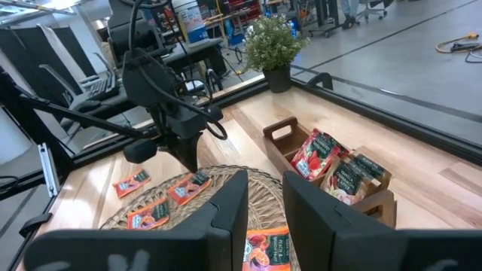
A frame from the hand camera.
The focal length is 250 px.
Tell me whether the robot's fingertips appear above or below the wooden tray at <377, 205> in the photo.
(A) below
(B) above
B

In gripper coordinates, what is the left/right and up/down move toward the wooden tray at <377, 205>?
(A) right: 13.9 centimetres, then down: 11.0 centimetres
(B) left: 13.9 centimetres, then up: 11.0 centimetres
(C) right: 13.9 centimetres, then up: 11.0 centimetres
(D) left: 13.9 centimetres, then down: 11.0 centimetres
A

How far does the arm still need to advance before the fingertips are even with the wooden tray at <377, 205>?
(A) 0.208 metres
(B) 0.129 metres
B

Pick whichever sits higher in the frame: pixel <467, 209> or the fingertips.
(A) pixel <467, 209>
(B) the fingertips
B

